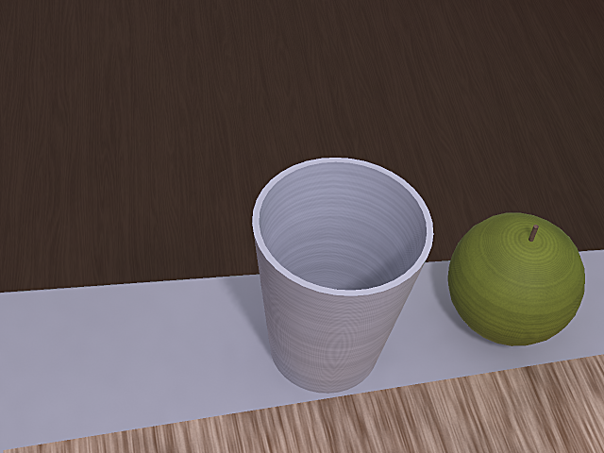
Q: Where along the depth axis is the cup near (336, 249), counting from the camera in m?
A: 0.493
Q: Report the depth difference of the spot at (574, 210) with respect to the spot at (320, 245). (in m)
A: 1.237
Q: What is the Euclidean distance between the spot at (574, 210) and the cup near (336, 249) in m?
A: 1.322
Q: How far away does the spot at (332, 8) sit from the point where this was shot in m?
A: 2.062
